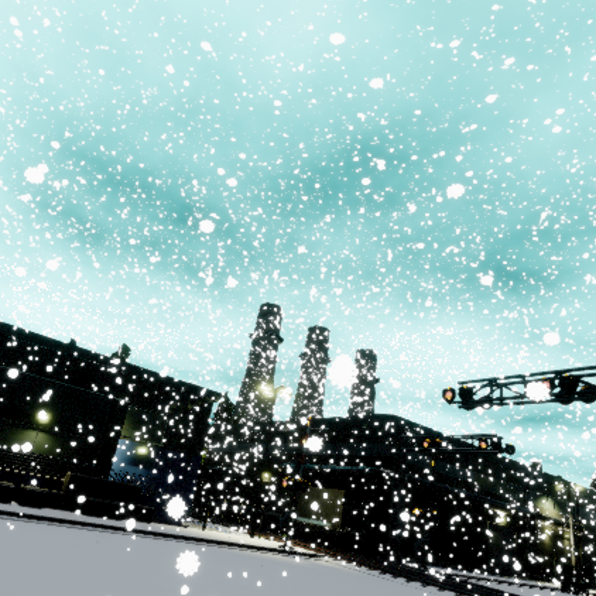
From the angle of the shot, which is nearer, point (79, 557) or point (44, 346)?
point (79, 557)

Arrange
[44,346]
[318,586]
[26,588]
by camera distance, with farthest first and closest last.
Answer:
[44,346], [318,586], [26,588]

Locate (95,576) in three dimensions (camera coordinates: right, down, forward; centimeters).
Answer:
(-475, 659, 958)

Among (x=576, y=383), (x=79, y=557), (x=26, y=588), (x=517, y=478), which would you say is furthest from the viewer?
(x=517, y=478)

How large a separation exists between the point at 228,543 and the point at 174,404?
17.3 meters

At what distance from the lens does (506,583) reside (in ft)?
116

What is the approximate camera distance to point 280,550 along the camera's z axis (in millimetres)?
23513

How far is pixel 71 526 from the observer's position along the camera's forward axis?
17.0 meters

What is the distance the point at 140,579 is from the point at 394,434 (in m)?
29.8

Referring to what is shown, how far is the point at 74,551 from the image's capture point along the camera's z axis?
12.1m

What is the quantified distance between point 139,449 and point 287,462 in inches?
605

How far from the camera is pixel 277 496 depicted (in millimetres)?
37212

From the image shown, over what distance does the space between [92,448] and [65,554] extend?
14.3 metres

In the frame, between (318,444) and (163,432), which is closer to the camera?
(318,444)

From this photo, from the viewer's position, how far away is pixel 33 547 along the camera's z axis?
11459mm

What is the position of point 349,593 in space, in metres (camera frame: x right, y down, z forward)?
(1.70, 10.23, 14.92)

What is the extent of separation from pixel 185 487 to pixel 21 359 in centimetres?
1630

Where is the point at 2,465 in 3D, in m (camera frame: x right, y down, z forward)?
(-14.69, 8.42, 20.23)

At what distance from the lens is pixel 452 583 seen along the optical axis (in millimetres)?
22196

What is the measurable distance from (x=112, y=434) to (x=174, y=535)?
702 cm

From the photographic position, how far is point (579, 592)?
3974 cm

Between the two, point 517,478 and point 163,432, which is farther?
point 517,478

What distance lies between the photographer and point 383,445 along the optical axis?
3698 centimetres
